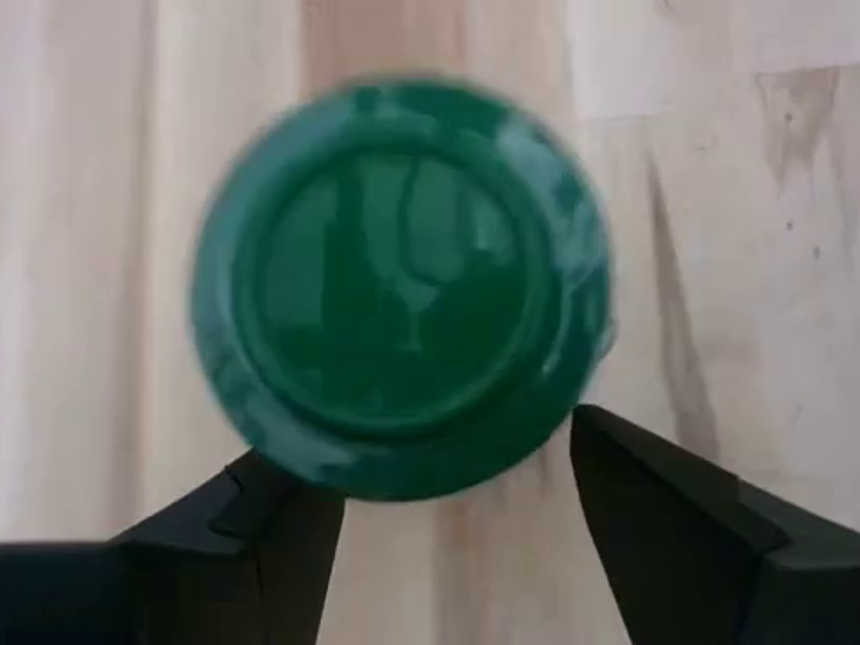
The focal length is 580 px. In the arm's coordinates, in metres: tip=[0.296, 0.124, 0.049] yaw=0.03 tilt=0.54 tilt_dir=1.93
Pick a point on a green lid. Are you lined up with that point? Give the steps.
Green lid: pixel (398, 289)
Spot straight below the gripper: (465, 425)
Offset right in the picture: about -0.002 m
Offset up in the picture: about 0.014 m
Picture right, in the arm's axes = (cos(yaw), sin(yaw)) = (cos(0.03), sin(0.03)) = (1.000, 0.030)
Picture up, in the arm's axes = (-sin(yaw), cos(yaw)) = (-0.030, 1.000)
Move = offset right * picture right + offset up * picture up = -0.002 * (1.000, 0.030) + 0.014 * (-0.030, 1.000) = (-0.002, 0.014) m
New position = tip + move = (0.296, 0.124) + (-0.002, 0.014) = (0.294, 0.138) m
Length of the move = sqrt((-0.002)^2 + 0.014^2) = 0.014 m
Lined up (within 0.02 m)? 0.014 < 0.02, so yes
